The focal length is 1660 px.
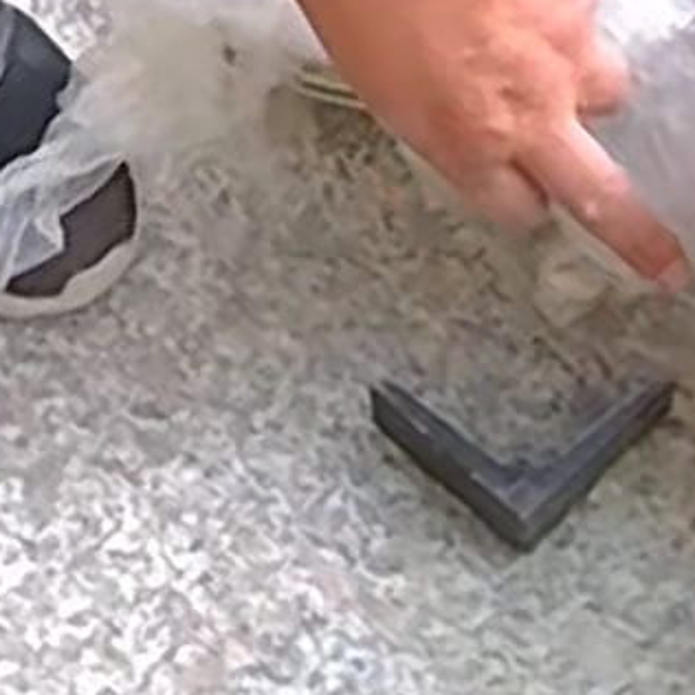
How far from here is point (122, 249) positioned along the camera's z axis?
2.077ft

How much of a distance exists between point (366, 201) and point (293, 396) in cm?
8.6

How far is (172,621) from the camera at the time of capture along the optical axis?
58.5 cm

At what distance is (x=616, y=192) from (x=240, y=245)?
18.3cm

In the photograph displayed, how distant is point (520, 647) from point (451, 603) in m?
0.028

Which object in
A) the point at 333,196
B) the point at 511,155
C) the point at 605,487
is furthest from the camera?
the point at 333,196

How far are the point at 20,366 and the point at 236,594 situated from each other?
125 millimetres

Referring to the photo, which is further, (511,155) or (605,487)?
(605,487)

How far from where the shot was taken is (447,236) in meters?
0.640

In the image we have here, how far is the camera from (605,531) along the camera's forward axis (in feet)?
1.913

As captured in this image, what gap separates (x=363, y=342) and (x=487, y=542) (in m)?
0.092

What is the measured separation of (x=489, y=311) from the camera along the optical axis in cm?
62.6

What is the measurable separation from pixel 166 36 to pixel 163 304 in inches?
4.04

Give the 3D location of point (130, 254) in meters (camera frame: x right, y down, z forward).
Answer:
(-0.083, -0.036, 0.644)

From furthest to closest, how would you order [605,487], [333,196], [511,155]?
[333,196]
[605,487]
[511,155]

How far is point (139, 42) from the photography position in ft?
1.999

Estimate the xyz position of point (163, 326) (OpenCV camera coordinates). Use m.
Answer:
(-0.070, -0.008, 0.635)

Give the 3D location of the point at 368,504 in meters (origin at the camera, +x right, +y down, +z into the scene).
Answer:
(0.008, 0.057, 0.596)

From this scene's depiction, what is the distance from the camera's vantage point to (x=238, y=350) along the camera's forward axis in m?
0.628

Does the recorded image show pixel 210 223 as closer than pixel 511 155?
No

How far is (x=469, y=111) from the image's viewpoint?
0.484 meters

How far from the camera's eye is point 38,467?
2.019ft

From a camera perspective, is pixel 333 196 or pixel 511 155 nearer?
pixel 511 155
